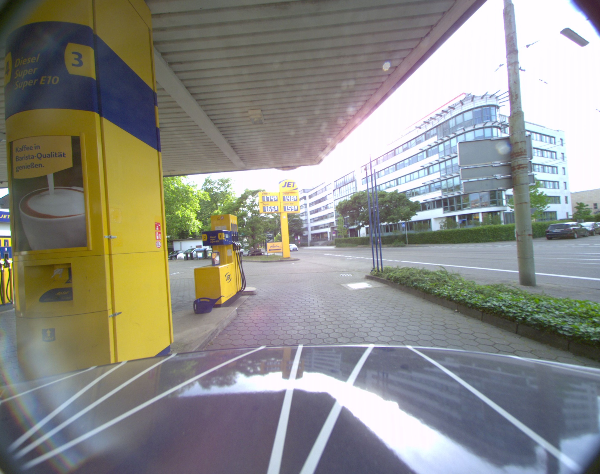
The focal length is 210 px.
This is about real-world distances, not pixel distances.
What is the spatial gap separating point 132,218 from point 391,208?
32.4 meters

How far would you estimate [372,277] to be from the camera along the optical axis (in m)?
8.26

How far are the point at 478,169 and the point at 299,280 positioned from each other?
24.5ft

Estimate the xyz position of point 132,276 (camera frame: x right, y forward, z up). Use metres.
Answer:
(-1.81, 2.26, -0.40)

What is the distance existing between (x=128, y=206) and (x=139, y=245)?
1.47 ft

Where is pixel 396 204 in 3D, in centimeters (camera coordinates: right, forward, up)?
(1393, 3079, 511)

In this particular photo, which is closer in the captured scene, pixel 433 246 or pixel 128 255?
pixel 128 255

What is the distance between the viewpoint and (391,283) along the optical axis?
22.0ft

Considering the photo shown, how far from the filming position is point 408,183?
41.2 meters

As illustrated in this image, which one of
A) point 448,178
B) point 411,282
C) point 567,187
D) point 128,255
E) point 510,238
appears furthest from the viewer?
point 567,187

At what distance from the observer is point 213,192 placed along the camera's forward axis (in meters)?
57.0

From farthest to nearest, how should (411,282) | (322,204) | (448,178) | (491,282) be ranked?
(322,204), (448,178), (491,282), (411,282)

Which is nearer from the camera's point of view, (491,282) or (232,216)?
(491,282)

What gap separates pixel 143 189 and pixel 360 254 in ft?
73.7

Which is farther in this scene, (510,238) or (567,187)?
(567,187)

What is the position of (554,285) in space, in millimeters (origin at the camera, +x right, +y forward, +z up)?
(8102, 6751, -1476)

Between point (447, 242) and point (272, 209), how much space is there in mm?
22965

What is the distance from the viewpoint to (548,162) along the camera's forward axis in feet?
140

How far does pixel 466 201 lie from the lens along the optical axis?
1500 inches

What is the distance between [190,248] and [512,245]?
4215 centimetres

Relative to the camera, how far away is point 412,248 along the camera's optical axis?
24.4 metres

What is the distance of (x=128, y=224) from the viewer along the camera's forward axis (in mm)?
2258

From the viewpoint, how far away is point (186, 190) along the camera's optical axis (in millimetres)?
35030
